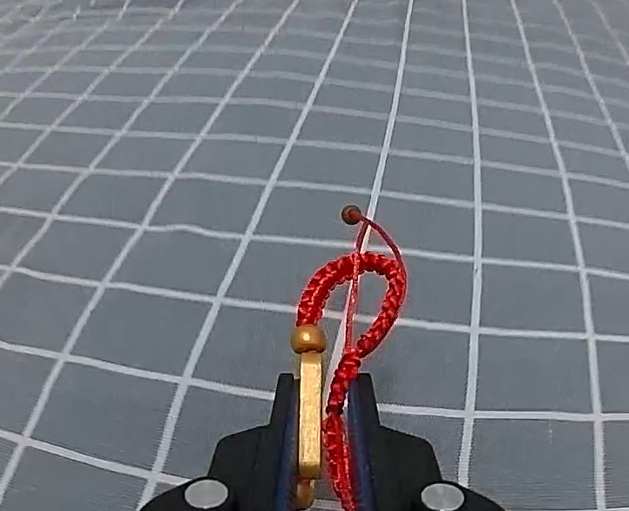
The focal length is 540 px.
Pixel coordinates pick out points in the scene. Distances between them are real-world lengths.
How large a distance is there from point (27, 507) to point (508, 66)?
39.2cm

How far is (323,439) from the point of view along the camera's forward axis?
10.9 centimetres

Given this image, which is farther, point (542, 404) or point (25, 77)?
point (25, 77)

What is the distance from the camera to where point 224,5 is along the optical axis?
41.8 centimetres

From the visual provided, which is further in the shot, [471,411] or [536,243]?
[536,243]

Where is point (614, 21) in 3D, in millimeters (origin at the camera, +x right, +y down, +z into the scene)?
(302, -239, 444)

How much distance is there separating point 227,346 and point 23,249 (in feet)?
0.373

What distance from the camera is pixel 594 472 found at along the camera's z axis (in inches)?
6.07

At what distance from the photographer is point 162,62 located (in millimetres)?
346

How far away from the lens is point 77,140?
282 millimetres

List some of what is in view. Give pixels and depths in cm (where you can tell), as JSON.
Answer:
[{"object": "gold charm", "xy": [311, 417], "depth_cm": 10.8}, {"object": "red braided bracelet", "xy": [359, 304]}]

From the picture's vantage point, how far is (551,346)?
0.623 feet

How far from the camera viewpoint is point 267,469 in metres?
0.081

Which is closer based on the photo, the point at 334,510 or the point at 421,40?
the point at 334,510

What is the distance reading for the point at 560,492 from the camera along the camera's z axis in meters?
0.151

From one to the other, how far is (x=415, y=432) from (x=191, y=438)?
0.073 meters

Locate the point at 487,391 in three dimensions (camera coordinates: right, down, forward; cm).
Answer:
(6.1, 4.8, 17.7)

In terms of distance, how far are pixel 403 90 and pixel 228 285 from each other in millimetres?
186
